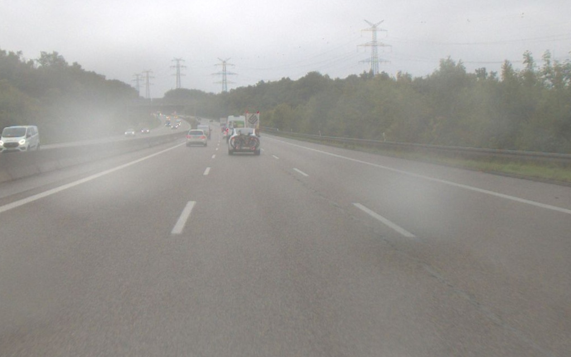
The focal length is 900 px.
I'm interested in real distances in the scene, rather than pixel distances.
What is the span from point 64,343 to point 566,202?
1540 cm

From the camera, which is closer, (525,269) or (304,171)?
(525,269)

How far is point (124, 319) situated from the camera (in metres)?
7.41

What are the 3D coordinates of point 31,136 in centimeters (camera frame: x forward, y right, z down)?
(6189, -1773, -280)

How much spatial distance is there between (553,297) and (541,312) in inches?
30.8

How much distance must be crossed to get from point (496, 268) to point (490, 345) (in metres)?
3.84

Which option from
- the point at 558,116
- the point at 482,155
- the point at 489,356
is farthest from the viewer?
the point at 482,155

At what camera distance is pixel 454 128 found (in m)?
57.9

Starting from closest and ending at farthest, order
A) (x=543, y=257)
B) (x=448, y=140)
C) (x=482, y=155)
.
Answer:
(x=543, y=257) → (x=482, y=155) → (x=448, y=140)

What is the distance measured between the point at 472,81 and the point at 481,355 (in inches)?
2162

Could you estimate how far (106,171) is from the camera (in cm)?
3221

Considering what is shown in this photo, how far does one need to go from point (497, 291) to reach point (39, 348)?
179 inches

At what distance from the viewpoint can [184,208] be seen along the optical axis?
57.8 ft

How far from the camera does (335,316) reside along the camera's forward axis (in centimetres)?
766

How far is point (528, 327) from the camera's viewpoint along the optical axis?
7365mm

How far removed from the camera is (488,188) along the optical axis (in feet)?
79.1

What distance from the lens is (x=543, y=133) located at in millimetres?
42379

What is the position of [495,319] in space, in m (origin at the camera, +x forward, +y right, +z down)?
(7.61, 1.72, 1.10)

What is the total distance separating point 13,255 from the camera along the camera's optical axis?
10924mm

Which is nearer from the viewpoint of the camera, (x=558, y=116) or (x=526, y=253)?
(x=526, y=253)

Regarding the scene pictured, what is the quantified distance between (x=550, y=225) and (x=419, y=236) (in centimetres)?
329

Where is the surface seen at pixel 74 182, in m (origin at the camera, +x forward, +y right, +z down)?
(25.46, -6.04, 0.12)

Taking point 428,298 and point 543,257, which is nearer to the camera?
point 428,298
